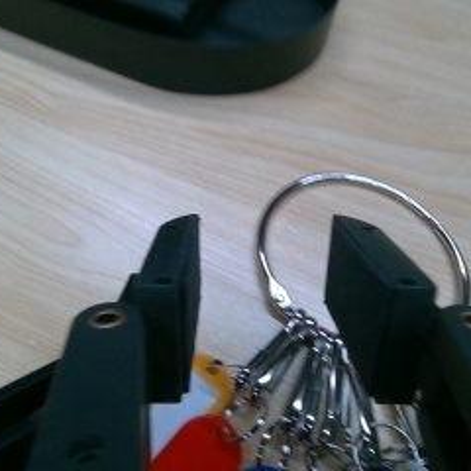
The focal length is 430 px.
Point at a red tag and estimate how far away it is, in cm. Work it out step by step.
Position in the image: (205, 446)
Opposite edges: (167, 443), (238, 443)
Size in pixels = 238 - 167 = 71 px
True size ≈ 2.1 cm
Distance = focal length × true size / size in pixels = 430 × 2.1 / 71 = 12.7 cm
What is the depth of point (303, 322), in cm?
14.9
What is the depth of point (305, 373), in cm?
14.0
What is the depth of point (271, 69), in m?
0.214
